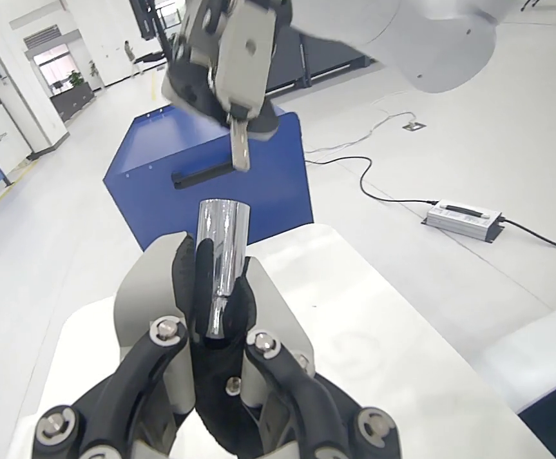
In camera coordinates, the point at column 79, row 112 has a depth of 675.1 centimeters.
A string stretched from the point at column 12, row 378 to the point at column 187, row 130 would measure 144.9 centimeters.
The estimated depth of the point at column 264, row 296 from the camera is 11.4 centimeters.
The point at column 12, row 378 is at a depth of 116.8 centimeters.
